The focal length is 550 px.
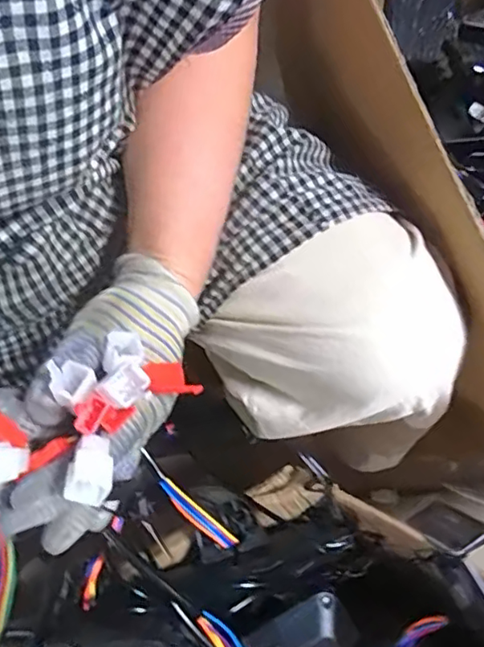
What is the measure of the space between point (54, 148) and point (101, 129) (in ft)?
0.093

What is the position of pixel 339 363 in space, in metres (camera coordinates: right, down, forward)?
(0.060, 0.025, 0.339)

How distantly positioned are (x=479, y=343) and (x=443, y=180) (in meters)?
0.108

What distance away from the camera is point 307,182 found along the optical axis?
1.198 feet

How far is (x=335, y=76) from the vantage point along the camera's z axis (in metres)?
0.417

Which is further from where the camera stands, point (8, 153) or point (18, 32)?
point (8, 153)

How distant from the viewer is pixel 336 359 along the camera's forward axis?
33.9cm

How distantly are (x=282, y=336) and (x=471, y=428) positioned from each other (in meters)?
0.339

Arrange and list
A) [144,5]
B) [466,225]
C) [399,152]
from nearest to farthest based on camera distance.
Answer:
[144,5]
[466,225]
[399,152]

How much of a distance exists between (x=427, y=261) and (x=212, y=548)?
250 mm

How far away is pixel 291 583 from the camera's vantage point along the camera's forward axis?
42.2 cm

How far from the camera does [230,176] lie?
0.375m

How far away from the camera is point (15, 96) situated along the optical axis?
0.234 m

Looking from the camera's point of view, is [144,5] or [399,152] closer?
[144,5]

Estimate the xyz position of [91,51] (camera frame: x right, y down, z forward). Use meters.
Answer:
(-0.066, -0.118, 0.241)

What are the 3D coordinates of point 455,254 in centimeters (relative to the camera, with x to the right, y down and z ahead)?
(13.7, -4.4, 35.3)

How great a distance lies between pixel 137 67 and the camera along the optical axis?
0.951ft

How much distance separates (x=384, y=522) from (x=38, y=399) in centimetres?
24.1

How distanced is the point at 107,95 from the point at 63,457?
179mm

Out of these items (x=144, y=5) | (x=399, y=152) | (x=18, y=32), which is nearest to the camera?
(x=18, y=32)

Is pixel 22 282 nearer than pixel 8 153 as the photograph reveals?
No

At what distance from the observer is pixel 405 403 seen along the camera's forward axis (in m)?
0.345

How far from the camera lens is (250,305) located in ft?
1.184
